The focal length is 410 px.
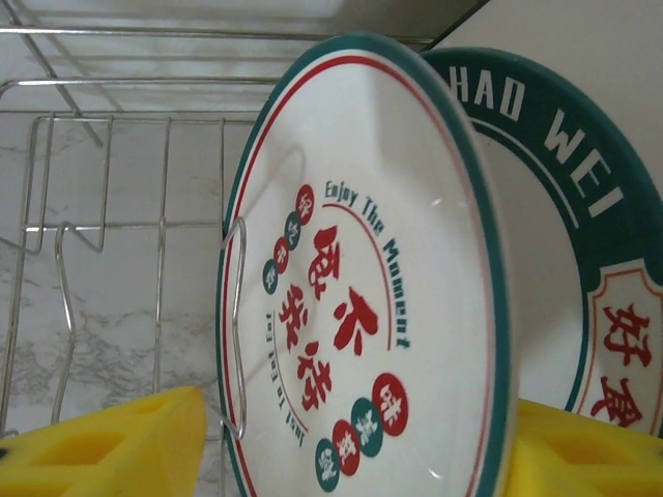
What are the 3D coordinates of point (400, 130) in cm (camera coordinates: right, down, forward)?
(1.8, -3.2, 10.8)

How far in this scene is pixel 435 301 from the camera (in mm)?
101

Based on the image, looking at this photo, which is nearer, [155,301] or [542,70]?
[542,70]

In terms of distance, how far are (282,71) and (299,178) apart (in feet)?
0.280

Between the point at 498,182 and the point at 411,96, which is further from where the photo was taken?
the point at 498,182

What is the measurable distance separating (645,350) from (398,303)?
5.6 centimetres

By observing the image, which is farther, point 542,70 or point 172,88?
point 172,88

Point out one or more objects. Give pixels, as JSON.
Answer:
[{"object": "rack wire", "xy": [236, 331]}]

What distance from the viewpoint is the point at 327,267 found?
150 millimetres

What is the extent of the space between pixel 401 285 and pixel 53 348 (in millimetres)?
205

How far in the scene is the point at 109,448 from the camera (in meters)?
0.070

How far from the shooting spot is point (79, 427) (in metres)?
0.071

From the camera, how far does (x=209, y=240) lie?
241mm

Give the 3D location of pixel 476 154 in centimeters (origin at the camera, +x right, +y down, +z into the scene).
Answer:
(2.8, -1.9, 7.8)

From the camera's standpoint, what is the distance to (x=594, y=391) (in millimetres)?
95

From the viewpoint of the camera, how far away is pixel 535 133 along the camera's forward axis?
0.109m

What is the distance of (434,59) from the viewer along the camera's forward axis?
0.133 meters
